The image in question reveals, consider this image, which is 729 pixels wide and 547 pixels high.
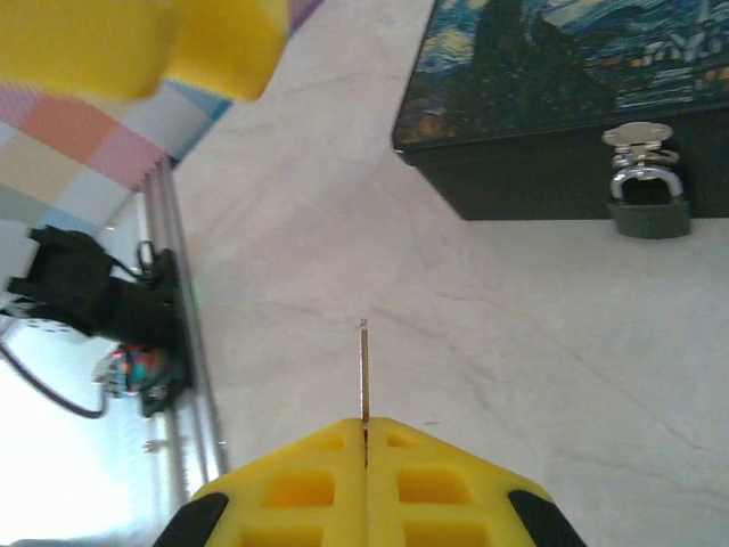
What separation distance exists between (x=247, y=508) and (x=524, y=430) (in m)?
0.204

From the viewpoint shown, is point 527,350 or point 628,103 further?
point 527,350

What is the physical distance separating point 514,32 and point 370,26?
290 millimetres

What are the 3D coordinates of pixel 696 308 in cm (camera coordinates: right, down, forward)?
(15.7, 1.6, 20.7)

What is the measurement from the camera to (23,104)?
1.866ft

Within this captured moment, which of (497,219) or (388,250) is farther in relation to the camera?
(388,250)

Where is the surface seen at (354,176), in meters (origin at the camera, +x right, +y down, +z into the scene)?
(-0.004, -0.086, 0.392)

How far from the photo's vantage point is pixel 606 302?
231 millimetres

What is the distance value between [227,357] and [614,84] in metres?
0.348

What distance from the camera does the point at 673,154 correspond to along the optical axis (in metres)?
0.182

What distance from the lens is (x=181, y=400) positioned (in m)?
0.414

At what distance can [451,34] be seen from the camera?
253mm

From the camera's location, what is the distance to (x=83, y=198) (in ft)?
2.232

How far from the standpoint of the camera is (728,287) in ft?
0.666

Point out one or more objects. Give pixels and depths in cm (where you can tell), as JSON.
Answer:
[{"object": "padlock", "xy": [648, 194], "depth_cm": 20.2}, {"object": "key", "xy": [362, 369]}, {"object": "aluminium rail", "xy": [201, 419], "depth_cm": 38.6}]

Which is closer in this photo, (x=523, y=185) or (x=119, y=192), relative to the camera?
(x=523, y=185)

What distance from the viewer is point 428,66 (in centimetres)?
25.4

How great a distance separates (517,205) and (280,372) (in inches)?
8.45
